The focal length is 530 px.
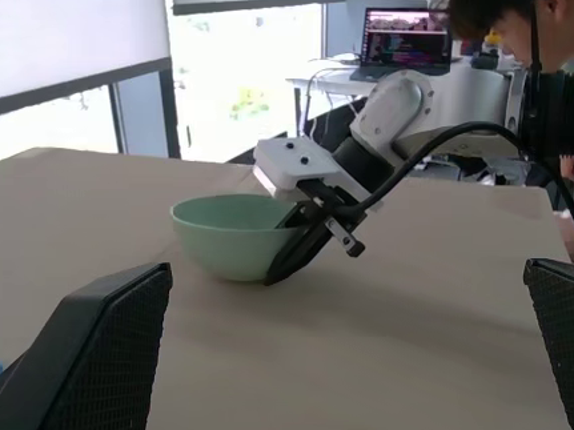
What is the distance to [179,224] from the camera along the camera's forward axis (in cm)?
44.3

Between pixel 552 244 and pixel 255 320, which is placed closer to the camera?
pixel 255 320

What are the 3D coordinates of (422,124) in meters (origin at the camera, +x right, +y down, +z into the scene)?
(0.095, -0.063, 0.366)

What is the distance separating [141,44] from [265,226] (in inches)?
42.54

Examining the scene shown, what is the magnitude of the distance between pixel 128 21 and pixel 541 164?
1.251m

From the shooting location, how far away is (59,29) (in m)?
1.147

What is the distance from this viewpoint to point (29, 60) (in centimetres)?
108.2

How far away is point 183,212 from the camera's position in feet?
1.649

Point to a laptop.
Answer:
(404, 39)

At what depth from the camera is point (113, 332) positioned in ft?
0.246

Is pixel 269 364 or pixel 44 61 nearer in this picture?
pixel 269 364

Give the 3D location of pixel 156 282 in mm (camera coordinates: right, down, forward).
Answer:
(-24, 12, 95)

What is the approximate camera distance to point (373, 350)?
379 mm

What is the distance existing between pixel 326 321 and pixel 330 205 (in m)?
0.098

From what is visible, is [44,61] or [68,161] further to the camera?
[44,61]

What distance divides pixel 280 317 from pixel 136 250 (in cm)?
19.0

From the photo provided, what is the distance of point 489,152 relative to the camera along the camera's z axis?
0.361 meters

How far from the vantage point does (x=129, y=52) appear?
138.2cm
